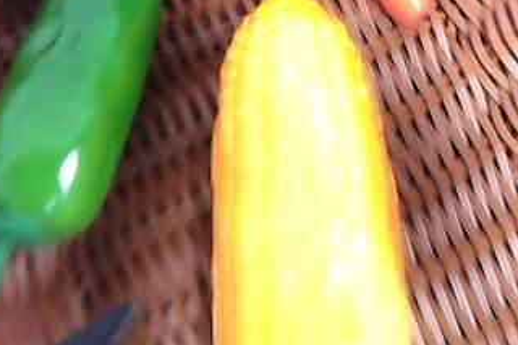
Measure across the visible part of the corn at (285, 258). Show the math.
Physical span ≈ 4.6 cm
Endpoints: (212, 261), (403, 255)
Span in pixels = √((403 − 212)² + (261 − 255)²) = 191 px
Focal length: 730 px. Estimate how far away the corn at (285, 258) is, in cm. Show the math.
Distance = focal length × physical span ÷ span in pixels = 730 × 4.6 ÷ 191 = 17.6 cm
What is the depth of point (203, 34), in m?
0.221
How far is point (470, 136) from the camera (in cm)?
21.9
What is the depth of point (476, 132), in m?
0.220
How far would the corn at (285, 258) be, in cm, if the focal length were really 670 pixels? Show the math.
Distance = focal length × physical span ÷ span in pixels = 670 × 4.6 ÷ 191 = 16.1 cm
